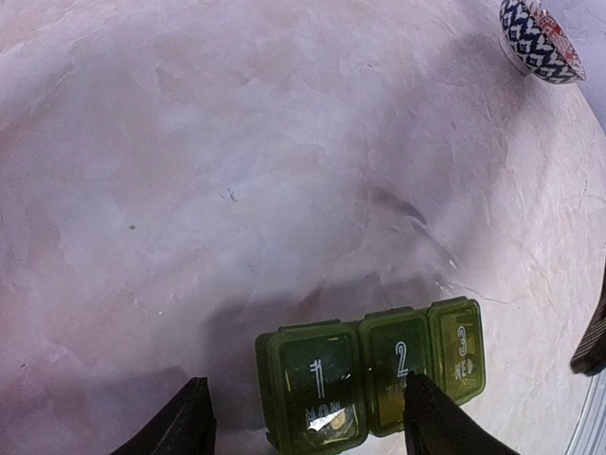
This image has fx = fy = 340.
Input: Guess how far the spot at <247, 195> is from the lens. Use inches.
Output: 4.7
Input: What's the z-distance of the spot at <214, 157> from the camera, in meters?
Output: 0.119
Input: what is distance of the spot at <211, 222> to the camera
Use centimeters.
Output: 11.2
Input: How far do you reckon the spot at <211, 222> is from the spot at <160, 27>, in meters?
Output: 0.095
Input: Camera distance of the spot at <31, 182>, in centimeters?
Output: 8.9
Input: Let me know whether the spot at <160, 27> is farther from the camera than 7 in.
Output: No
